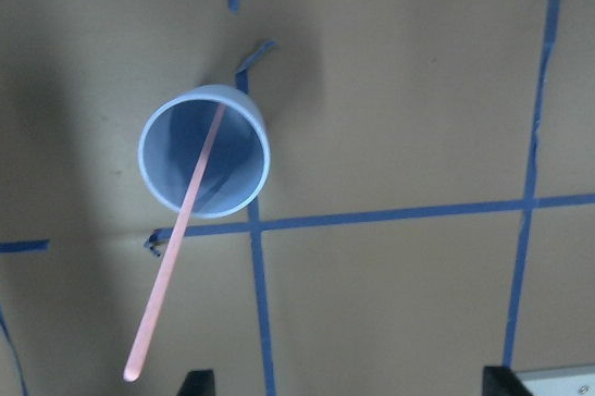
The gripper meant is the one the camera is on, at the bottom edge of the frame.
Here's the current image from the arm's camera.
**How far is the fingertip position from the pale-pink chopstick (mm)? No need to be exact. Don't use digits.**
one hundred seventeen millimetres

